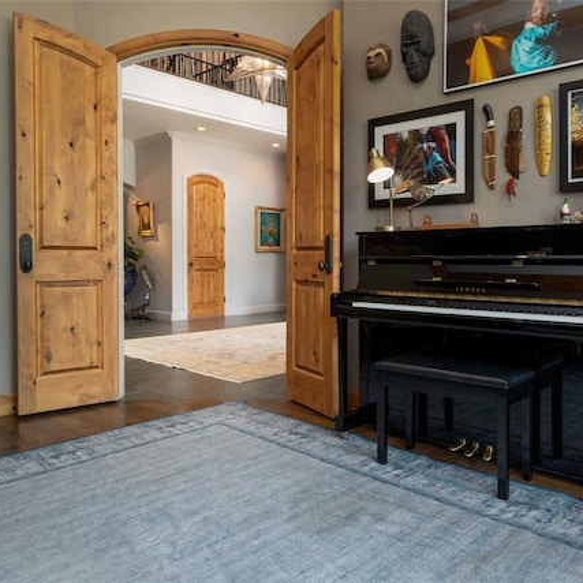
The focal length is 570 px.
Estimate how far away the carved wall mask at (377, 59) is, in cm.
343.2
